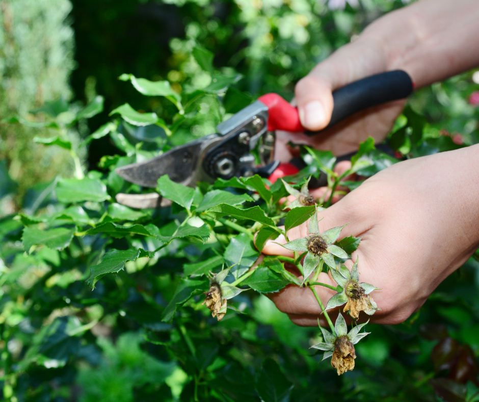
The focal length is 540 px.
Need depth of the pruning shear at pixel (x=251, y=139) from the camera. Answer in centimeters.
37.1 cm.
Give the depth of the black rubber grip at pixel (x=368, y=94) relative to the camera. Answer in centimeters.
39.0 cm.
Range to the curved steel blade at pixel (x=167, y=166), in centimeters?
34.6 cm.
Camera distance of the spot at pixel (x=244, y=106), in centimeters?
37.1 cm.
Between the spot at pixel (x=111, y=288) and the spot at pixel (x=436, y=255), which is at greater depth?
The spot at pixel (x=111, y=288).
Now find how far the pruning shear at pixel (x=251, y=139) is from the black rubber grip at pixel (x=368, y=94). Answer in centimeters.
9.4 cm.
